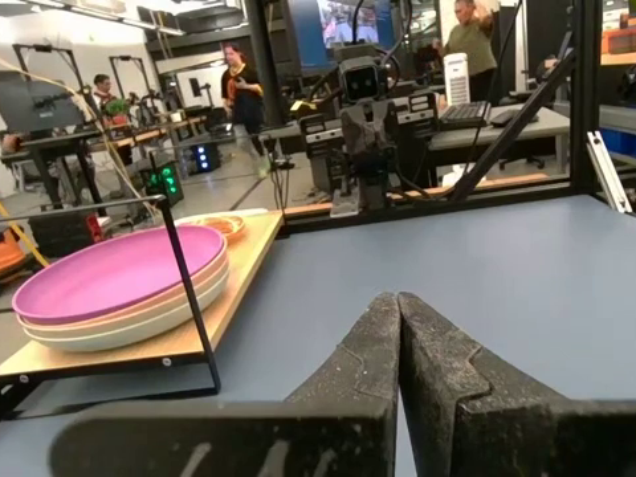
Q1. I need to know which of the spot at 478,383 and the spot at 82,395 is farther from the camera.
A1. The spot at 82,395 is more distant.

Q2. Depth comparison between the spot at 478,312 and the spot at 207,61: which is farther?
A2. I'd go with the spot at 207,61.

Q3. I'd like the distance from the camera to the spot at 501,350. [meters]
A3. Looks like 0.360 meters.

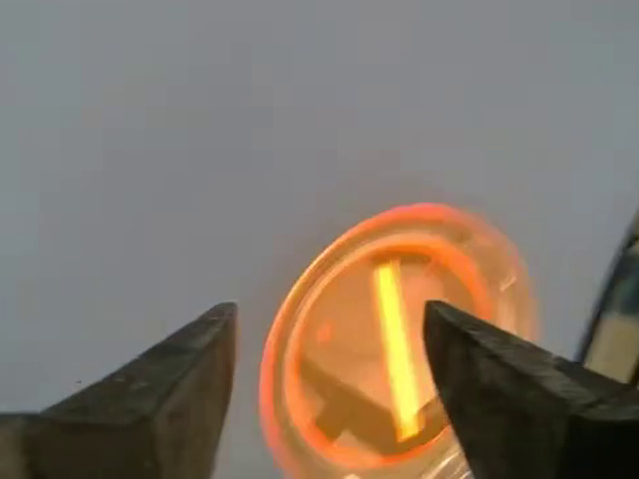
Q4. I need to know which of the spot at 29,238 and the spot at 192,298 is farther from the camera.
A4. The spot at 192,298 is more distant.

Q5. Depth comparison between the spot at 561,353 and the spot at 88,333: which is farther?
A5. I'd go with the spot at 561,353.

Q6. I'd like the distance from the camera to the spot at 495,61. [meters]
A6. Looks like 0.234 meters.

